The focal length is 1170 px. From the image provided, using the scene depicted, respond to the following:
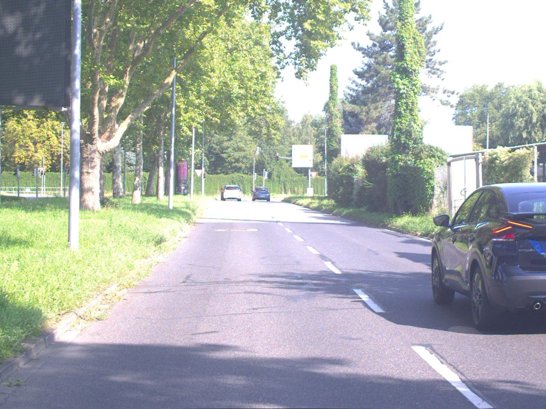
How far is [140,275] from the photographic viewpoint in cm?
1838

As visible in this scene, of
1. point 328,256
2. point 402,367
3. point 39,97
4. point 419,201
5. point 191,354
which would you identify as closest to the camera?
point 402,367

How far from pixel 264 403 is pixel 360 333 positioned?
3927 mm

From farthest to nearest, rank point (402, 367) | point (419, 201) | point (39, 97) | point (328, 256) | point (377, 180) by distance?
point (377, 180)
point (419, 201)
point (328, 256)
point (39, 97)
point (402, 367)

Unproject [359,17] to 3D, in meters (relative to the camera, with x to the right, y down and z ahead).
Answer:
(2.90, -6.19, 39.04)

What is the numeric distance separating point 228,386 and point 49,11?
8.89 meters

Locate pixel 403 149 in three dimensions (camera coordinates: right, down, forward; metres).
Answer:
(4.84, -2.01, 43.29)

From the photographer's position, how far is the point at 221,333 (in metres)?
11.6

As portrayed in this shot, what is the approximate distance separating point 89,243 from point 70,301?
743 cm

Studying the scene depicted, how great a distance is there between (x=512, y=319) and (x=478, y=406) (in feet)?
11.8

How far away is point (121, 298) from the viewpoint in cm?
1513

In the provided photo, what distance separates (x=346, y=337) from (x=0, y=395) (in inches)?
159

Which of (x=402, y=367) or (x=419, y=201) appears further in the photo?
(x=419, y=201)

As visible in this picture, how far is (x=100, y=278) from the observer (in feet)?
50.0

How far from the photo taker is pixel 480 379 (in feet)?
29.1

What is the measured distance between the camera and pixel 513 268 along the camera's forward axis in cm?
1093

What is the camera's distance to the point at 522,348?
1059 centimetres

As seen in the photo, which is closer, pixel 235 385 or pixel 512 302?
pixel 235 385

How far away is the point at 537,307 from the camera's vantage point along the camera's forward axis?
10.9 metres

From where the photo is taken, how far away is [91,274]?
15.2 m

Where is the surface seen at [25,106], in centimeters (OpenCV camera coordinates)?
(-345, -136, 1625)

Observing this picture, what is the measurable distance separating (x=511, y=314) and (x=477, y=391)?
2.99 metres

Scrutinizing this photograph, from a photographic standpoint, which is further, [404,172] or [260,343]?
[404,172]
